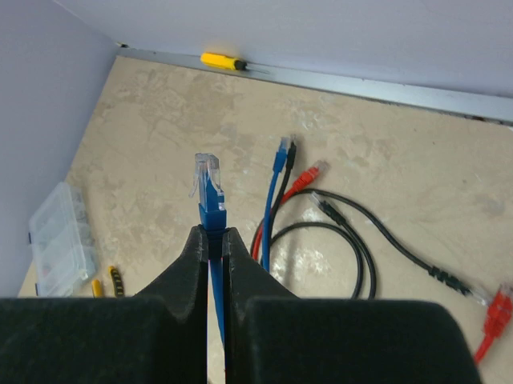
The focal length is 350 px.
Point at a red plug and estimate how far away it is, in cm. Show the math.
Position in the image: (500, 308)
Edge pixels: (486, 352), (508, 285)
Size in pixels = √((508 - 486)² + (352 - 285)²) = 71 px
Actual size ≈ 5.5 cm
Depth = focal length × actual size / size in pixels = 350 × 5.5 / 71 = 27.1 cm
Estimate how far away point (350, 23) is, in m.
0.310
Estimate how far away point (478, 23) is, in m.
0.241
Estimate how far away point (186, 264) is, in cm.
9.8
